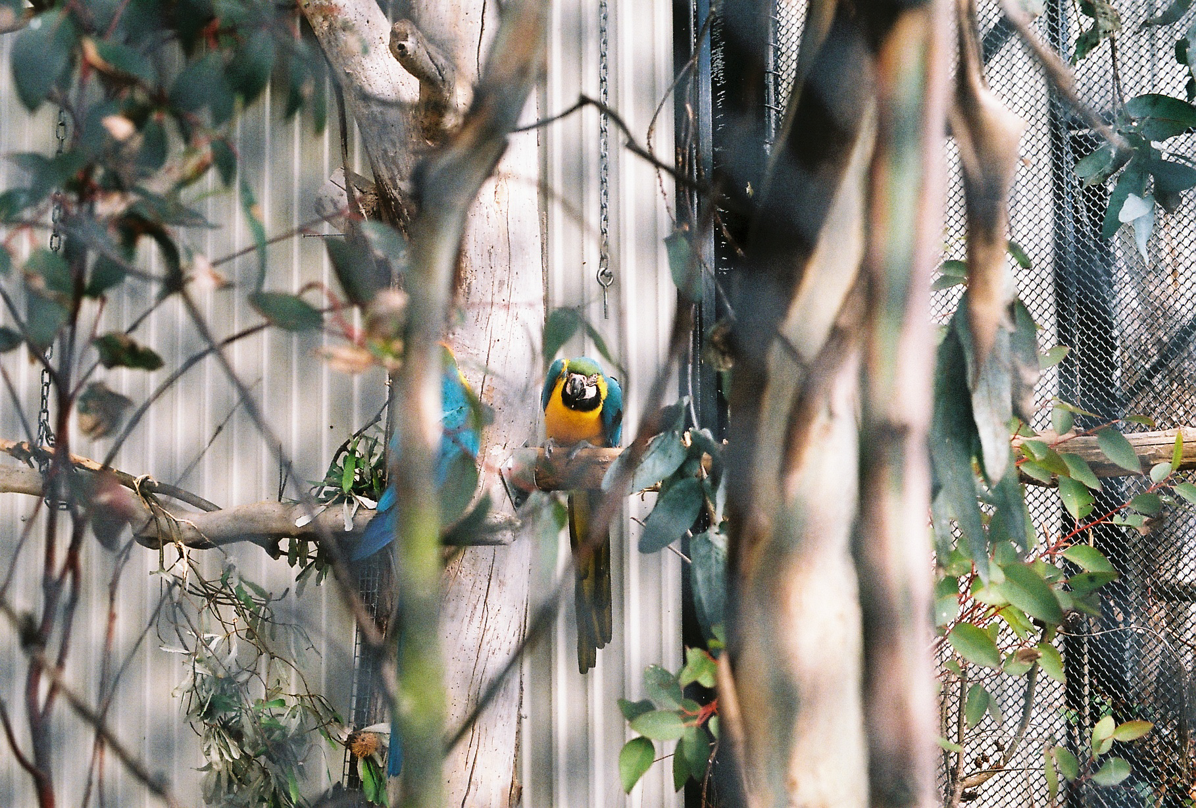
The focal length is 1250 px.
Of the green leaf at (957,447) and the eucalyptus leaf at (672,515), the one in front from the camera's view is the green leaf.
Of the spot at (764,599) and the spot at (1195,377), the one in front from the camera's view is the spot at (764,599).
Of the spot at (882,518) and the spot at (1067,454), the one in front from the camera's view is the spot at (882,518).
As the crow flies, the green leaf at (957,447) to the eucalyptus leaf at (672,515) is 0.54 metres.
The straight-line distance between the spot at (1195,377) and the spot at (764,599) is 1.63 metres.
